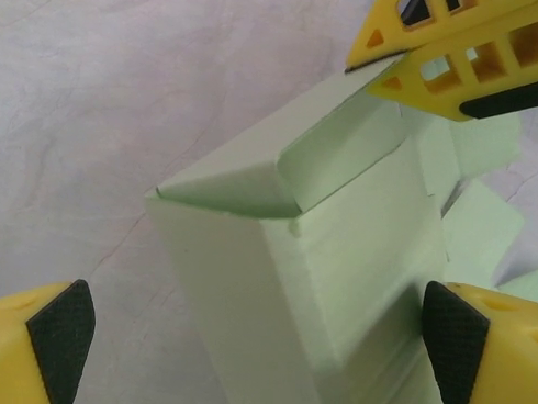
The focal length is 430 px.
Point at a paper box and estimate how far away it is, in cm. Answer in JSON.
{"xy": [302, 231], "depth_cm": 7.5}
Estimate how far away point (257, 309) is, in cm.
8.6
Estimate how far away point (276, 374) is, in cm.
9.1
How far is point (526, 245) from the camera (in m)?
0.237
